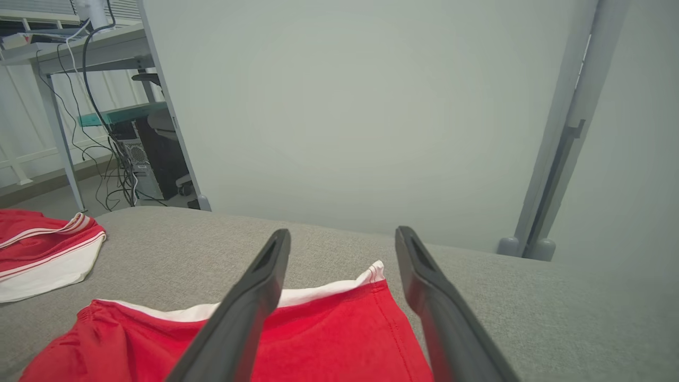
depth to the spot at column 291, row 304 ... 25.8cm
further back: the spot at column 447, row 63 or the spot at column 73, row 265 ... the spot at column 447, row 63
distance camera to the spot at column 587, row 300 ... 27.4cm
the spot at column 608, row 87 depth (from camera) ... 43.1cm
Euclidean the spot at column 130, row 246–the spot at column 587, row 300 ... 60.1cm
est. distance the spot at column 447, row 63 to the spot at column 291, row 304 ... 49.7cm
